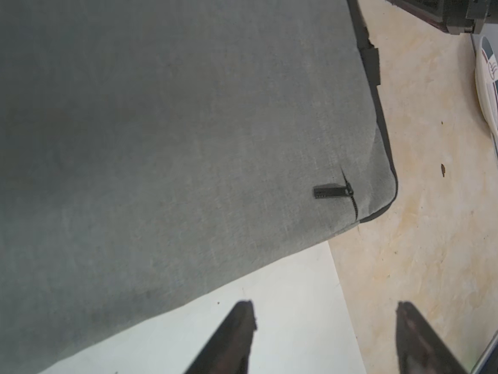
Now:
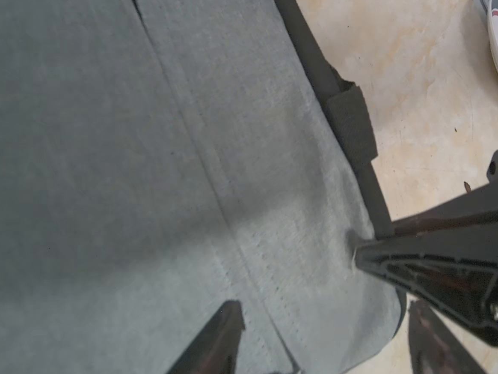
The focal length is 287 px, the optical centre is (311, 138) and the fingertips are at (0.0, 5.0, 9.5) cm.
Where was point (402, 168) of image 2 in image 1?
[402, 133]
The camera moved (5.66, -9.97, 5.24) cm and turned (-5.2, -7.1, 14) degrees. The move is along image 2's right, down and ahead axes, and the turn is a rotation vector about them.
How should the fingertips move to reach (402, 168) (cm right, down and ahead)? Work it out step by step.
Match in image 1: (402, 133)
Lens distortion: small
Without the rotation = (402, 133) rotated by (5.2, 7.1, -14) degrees = (436, 78)
Shift in y = 78 - 168 = -90 px
Pixels from centre = 78 - 138 = -60 px
Depth = (focal length × move down - pixels from centre × move ahead) / shift = (287 × (-9.97) - (-60) × 5.24) / (-90) = (-2861.39 - (-314.4)) / (-90) = -2546.99 / (-90) = 28.3 cm
Right of the camera ≈ 9.0 cm
Down from the camera ≈ 2.7 cm
Offset = (right, down, depth) - fingertips = (9.0, 2.7, 28.3) - (0.0, 5.0, 9.5) = (9.0, -2.3, 18.8) cm
Between the fingers? no
